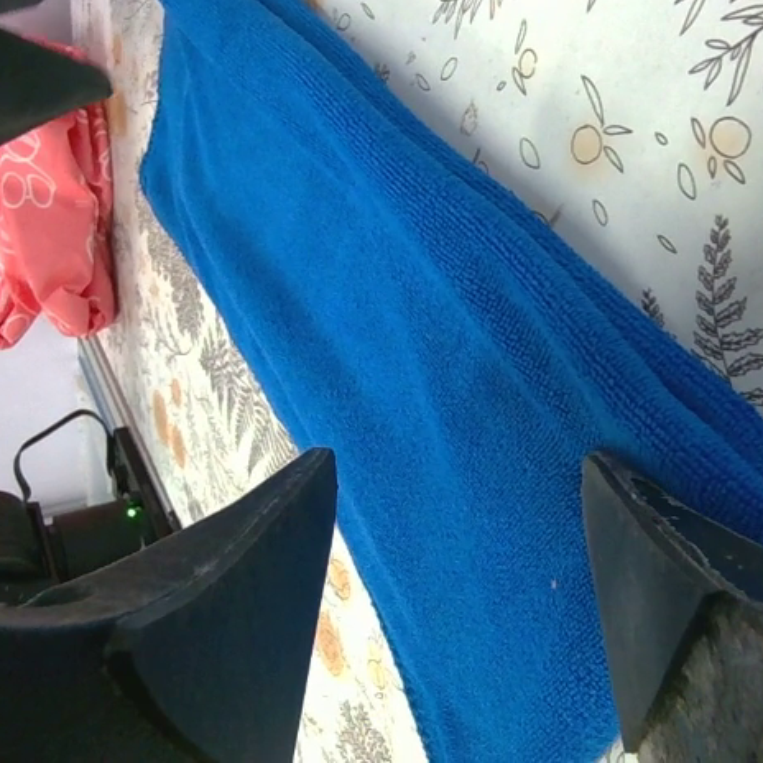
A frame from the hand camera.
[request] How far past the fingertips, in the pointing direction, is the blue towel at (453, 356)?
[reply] 4.1 cm
